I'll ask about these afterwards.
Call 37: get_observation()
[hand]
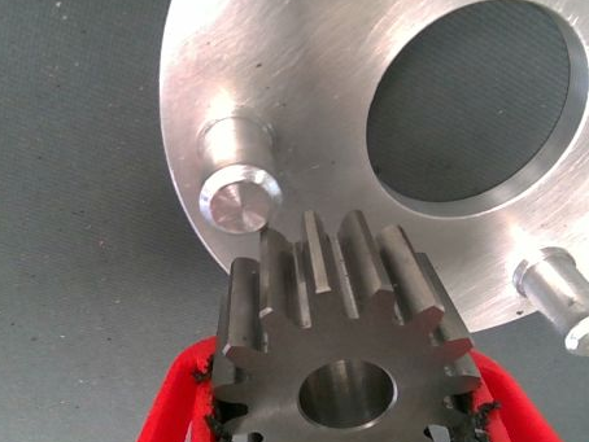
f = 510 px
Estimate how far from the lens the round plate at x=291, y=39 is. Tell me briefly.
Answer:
Around 10.1 centimetres.
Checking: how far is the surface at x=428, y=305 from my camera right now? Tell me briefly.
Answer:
Looks like 7.1 centimetres.
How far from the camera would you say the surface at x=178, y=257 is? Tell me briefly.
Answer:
13.1 centimetres or so.
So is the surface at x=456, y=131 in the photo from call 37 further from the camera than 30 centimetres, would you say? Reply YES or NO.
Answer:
NO.
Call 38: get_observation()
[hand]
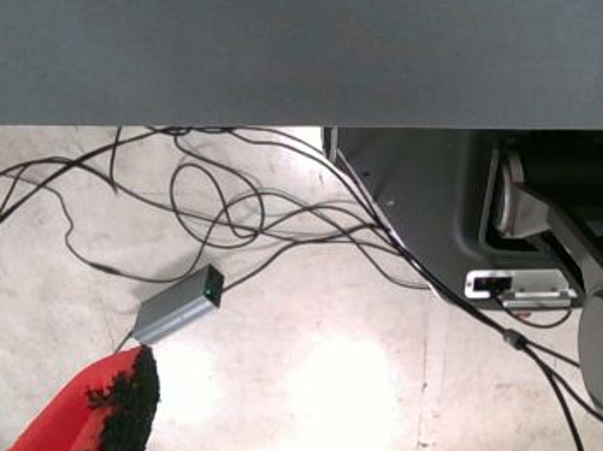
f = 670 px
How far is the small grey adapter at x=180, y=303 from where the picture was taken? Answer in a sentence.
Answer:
The small grey adapter at x=180, y=303 sits about 142.4 centimetres away.
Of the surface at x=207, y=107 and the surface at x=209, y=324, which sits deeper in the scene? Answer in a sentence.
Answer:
That's the surface at x=209, y=324.
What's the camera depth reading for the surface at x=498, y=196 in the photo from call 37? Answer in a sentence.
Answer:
That's 13.2 centimetres.
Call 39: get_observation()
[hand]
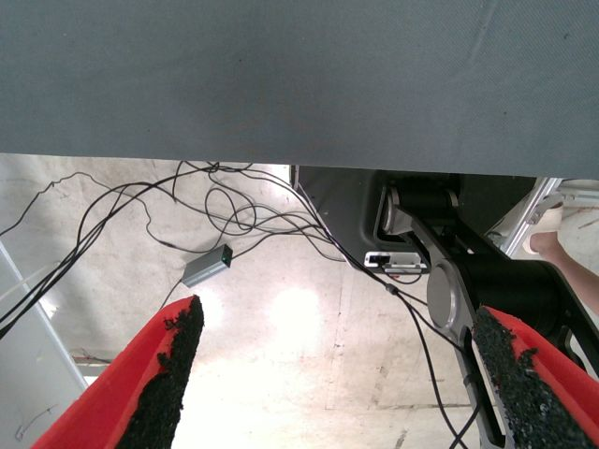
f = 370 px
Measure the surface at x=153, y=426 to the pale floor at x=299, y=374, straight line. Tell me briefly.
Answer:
About 213.7 centimetres, straight-line.
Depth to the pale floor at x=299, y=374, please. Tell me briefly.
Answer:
Looks like 204.9 centimetres.
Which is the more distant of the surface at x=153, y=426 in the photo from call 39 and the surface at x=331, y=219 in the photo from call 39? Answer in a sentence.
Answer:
The surface at x=331, y=219 in the photo from call 39, it's more distant.
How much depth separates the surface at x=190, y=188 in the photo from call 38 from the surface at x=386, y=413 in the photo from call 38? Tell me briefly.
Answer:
43.3 centimetres behind.
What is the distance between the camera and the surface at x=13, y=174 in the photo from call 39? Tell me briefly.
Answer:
Roughly 122.8 centimetres from the viewpoint.
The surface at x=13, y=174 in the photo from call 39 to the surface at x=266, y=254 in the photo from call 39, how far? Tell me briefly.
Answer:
92.3 centimetres or so.
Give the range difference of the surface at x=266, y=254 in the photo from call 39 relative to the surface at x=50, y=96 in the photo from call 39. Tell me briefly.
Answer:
About 128.7 centimetres further away.
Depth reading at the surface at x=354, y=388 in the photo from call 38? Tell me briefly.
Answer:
Estimated at 171.4 centimetres.
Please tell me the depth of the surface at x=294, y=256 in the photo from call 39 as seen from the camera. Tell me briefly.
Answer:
About 149.3 centimetres.
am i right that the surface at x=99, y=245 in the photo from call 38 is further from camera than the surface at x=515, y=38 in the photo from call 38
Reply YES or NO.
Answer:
YES.
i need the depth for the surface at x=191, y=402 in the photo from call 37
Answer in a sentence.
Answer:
That's 7.7 centimetres.
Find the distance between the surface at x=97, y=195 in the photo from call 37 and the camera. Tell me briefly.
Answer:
Depth: 11.9 centimetres.
